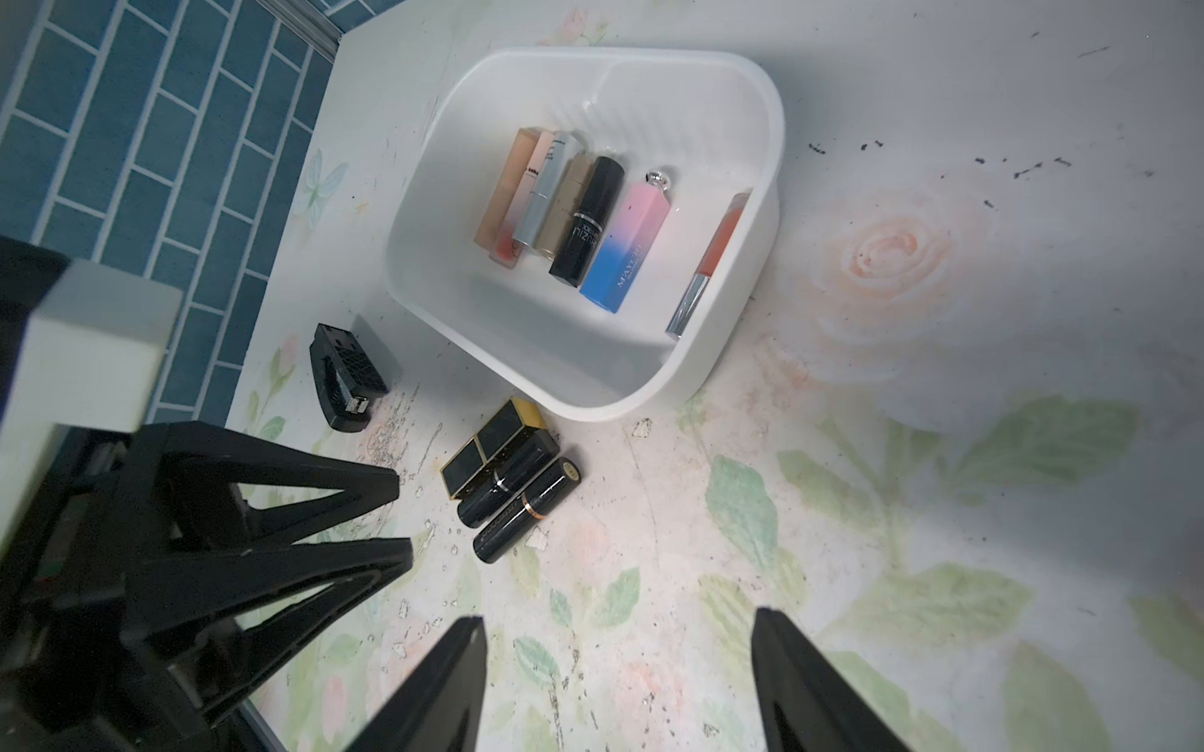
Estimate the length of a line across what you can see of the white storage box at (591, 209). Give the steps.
Actual size ≈ 16.9 cm
Endpoints: (521, 390), (654, 50)
Apparent size = √((654 − 521)² + (390 − 50)²) = 365 px
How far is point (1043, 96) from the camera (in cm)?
18.0
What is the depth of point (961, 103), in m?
0.195
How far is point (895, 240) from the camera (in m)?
0.197
